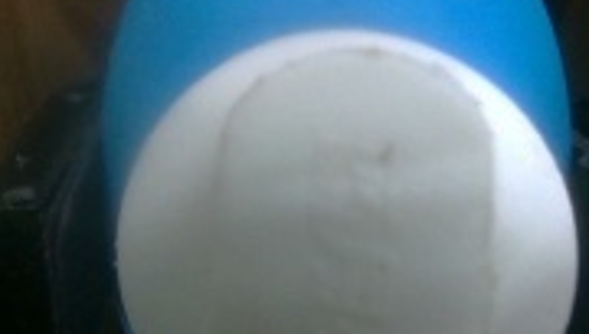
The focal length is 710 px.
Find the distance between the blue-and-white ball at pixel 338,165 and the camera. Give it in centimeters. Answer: 6.2
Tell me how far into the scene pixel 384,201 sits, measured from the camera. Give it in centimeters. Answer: 6.3
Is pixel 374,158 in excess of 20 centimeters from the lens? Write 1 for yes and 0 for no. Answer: 0
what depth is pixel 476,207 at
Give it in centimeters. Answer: 6.4
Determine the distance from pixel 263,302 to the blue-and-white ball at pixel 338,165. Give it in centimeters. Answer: 1.4
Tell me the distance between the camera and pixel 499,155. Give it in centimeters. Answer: 6.3
